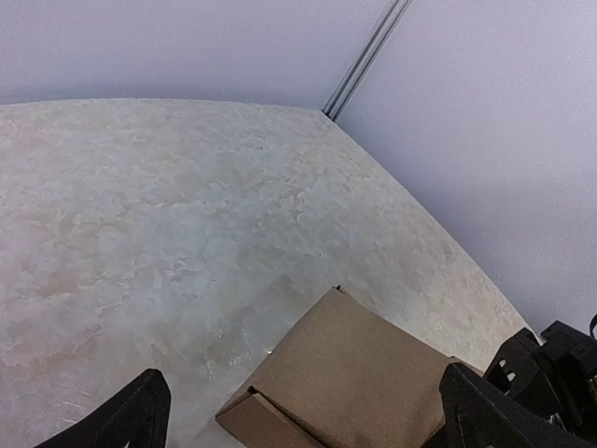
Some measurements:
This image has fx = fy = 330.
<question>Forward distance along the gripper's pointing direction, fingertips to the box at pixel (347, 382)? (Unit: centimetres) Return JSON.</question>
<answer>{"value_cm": 5.0}</answer>
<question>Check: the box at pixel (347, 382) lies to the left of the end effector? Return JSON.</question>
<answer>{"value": false}</answer>
